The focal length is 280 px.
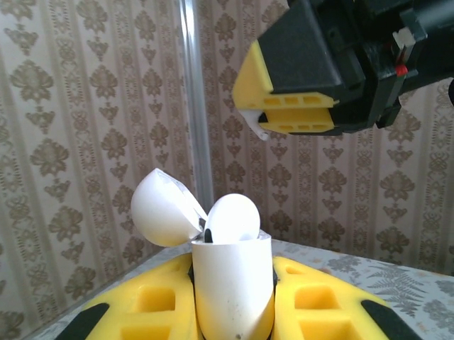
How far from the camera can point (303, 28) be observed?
0.149 m

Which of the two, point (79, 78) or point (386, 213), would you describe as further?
point (386, 213)

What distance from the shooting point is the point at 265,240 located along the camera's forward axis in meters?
0.068

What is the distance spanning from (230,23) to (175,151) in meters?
0.382

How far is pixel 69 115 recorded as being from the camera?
539 millimetres

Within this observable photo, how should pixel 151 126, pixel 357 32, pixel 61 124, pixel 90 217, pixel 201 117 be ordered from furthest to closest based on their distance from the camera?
pixel 201 117
pixel 151 126
pixel 90 217
pixel 61 124
pixel 357 32

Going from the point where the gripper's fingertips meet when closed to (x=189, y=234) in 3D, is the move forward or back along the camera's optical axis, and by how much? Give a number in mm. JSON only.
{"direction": "back", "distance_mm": 25}

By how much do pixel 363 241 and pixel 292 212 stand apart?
19.3 centimetres

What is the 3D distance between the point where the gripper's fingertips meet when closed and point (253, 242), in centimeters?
3.4

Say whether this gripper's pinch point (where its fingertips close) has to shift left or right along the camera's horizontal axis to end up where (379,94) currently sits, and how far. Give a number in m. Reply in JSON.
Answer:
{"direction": "right", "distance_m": 0.078}

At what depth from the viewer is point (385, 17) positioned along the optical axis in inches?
4.99

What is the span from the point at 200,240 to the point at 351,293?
39 millimetres

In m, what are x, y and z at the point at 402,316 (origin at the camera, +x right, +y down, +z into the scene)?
(0.290, 0.245, 0.460)

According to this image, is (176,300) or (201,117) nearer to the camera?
(176,300)

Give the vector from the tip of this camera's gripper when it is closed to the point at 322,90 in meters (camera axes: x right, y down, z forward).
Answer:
(0.047, -0.076, 0.050)

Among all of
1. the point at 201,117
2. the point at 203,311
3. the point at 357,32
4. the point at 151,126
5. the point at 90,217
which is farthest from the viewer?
the point at 201,117

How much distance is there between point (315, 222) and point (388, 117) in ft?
1.963

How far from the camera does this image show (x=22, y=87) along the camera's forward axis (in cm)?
46.8

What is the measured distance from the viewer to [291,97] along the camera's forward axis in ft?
0.512

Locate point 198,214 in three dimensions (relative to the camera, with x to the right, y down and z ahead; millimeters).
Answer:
(-8, 12, 74)

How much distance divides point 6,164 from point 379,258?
80.9 centimetres

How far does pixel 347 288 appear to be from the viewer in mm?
68

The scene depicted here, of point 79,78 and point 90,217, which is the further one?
point 90,217

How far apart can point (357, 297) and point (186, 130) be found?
80.5 centimetres

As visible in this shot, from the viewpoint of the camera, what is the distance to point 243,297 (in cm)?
6.4

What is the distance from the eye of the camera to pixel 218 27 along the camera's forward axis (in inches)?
29.51

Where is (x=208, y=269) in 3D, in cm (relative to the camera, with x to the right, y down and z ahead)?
(-0.5, 2.3, 6.5)
